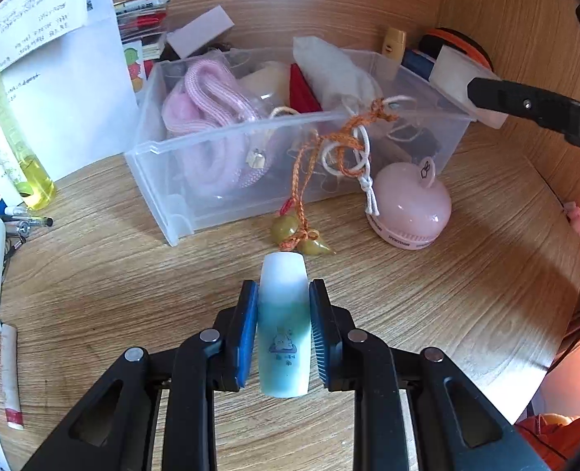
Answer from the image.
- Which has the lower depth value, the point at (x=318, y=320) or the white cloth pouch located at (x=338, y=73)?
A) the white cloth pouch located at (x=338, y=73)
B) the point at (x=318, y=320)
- B
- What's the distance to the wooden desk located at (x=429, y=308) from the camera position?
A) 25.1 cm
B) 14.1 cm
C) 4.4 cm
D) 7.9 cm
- B
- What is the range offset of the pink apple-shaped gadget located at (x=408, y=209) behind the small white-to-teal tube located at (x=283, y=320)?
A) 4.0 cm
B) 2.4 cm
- A
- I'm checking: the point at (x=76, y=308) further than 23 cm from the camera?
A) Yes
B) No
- B
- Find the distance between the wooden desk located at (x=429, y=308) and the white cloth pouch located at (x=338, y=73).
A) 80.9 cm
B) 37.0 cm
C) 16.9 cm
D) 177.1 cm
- C
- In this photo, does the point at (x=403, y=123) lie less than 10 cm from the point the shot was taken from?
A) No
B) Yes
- A
